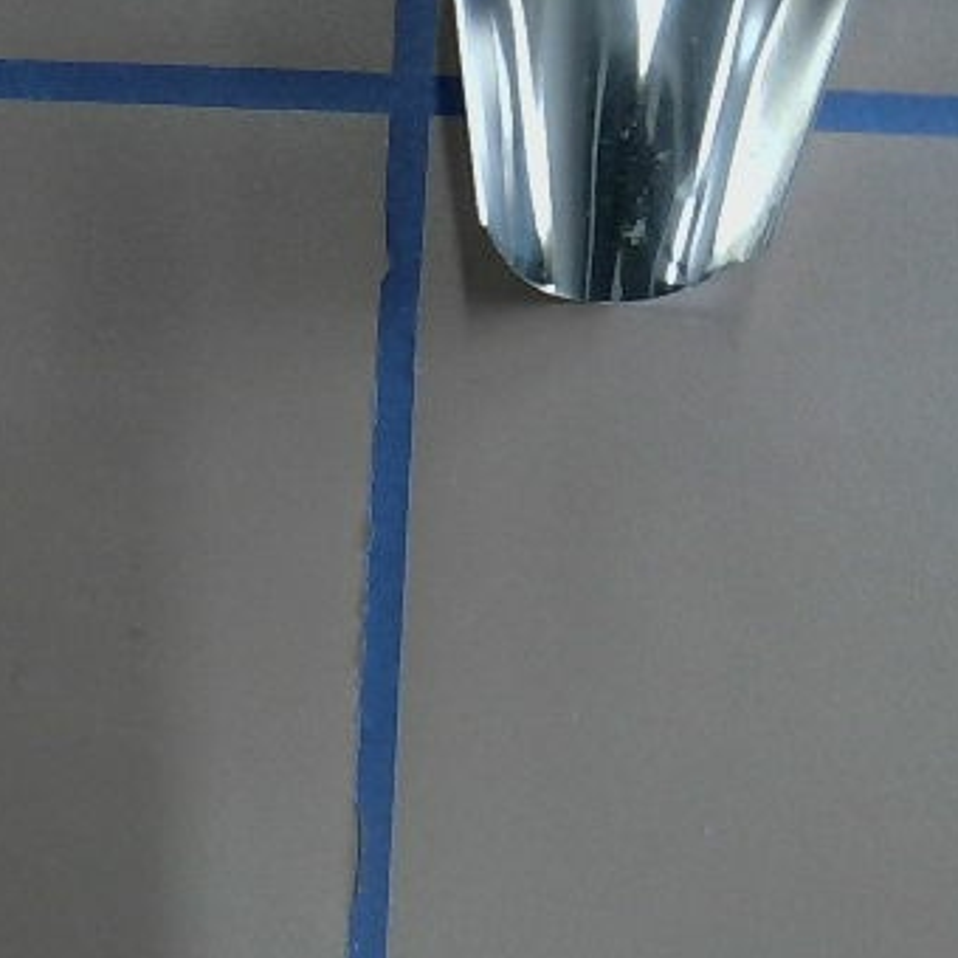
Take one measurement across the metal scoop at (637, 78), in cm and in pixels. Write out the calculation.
Actual size ≈ 8.2 cm
Edges: (463, 78), (824, 78)
Size in pixels = 824 - 463 = 361 px
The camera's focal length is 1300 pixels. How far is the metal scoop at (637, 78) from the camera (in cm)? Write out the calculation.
Depth = focal length * actual size / size in pixels = 1300 * 8.2 / 361 = 29.5 cm
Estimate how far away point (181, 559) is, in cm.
33.2
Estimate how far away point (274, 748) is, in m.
0.334
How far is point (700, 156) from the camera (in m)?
0.302
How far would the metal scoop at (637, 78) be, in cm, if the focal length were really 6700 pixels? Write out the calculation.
Depth = focal length * actual size / size in pixels = 6700 * 8.2 / 361 = 152.2 cm
